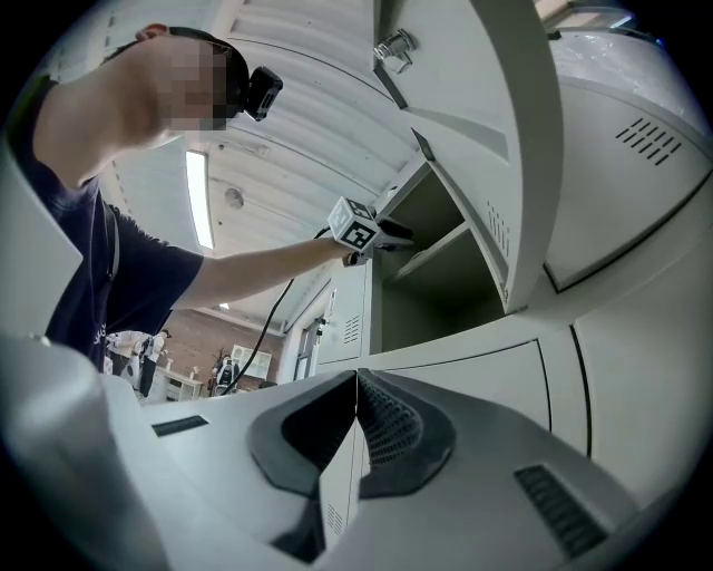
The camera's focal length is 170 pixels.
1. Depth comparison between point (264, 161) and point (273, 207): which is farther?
point (273, 207)
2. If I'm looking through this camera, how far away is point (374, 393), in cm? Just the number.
8.5
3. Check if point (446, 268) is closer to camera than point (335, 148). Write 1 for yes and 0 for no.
1
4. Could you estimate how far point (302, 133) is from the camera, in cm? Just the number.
104.6
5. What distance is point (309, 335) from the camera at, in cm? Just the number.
366.6
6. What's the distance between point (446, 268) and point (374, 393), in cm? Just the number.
36.3
